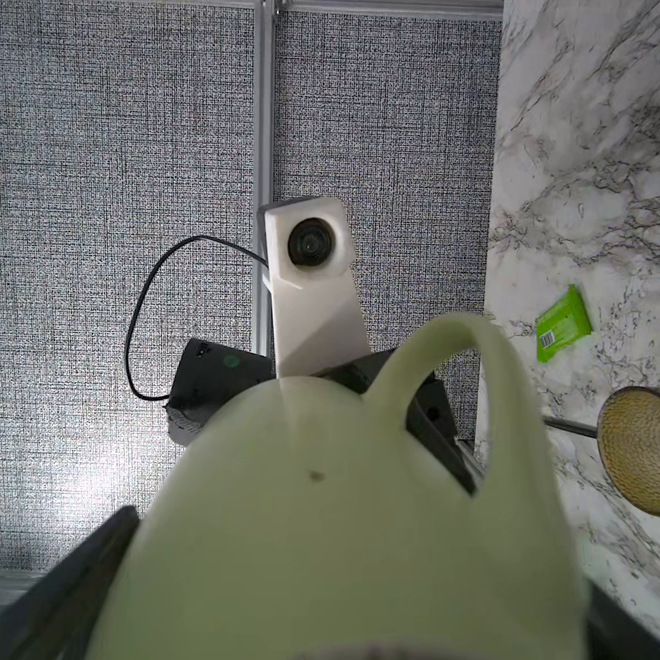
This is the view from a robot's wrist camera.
Point to a green packet, then give the depth in metres. -> column 564, row 323, 0.404 m
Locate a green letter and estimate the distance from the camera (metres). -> The camera can't see the green letter from here.
